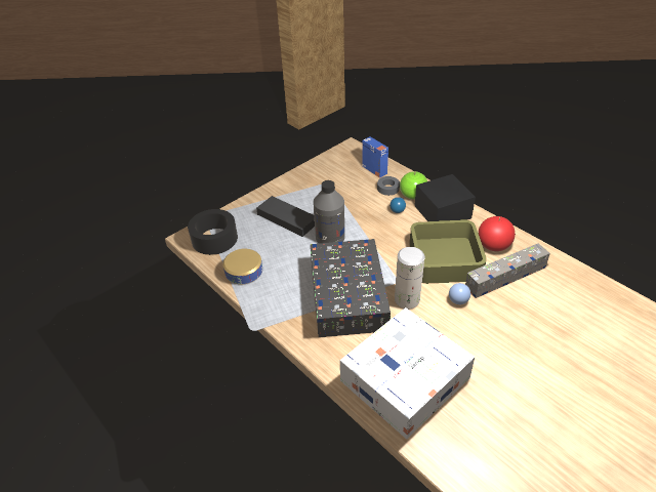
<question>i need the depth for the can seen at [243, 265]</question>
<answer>1.3 m, roughly.</answer>
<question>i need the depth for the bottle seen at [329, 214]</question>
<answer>1.3 m, roughly.</answer>
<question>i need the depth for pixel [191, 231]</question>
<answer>1.3 m, roughly.</answer>
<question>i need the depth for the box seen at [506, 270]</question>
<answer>1.2 m, roughly.</answer>
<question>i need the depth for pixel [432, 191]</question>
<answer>1.4 m, roughly.</answer>
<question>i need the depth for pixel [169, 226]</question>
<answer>2.5 m, roughly.</answer>
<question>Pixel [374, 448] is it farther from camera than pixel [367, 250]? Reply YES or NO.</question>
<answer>YES</answer>
